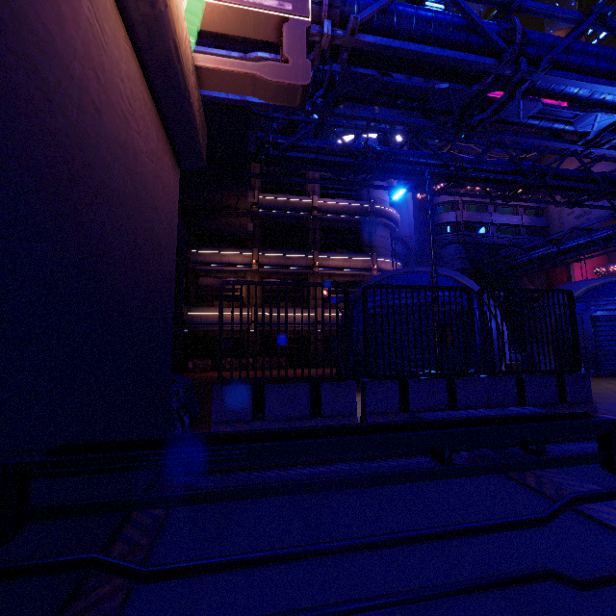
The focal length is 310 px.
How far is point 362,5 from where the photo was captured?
282 inches

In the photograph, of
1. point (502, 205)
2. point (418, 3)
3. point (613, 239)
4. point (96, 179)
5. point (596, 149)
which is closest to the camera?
point (96, 179)

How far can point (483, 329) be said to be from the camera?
6.31m

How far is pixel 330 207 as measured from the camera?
25766mm

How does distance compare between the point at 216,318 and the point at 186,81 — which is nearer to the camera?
the point at 186,81

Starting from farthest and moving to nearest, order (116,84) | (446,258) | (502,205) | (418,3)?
(502,205) → (446,258) → (418,3) → (116,84)

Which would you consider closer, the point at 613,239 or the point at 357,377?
the point at 357,377

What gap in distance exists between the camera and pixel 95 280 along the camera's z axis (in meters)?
2.45

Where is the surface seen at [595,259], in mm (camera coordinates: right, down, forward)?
(33377, -5647, 35781)

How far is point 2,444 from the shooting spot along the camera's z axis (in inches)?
60.3

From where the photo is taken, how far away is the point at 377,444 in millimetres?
1232

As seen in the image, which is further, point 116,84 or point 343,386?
point 343,386

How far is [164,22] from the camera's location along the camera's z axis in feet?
10.3

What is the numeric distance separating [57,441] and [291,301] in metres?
23.5

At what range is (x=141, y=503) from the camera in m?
1.10

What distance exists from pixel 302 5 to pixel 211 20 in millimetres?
1568

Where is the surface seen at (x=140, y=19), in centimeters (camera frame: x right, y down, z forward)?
(-162, -279, 298)

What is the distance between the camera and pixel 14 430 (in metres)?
1.61

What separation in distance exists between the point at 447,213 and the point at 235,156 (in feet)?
121

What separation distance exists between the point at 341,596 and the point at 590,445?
562 centimetres

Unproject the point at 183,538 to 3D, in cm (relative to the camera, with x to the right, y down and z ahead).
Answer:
(-115, 213, 285)

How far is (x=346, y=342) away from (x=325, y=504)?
9.38ft

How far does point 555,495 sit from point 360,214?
25.2 metres
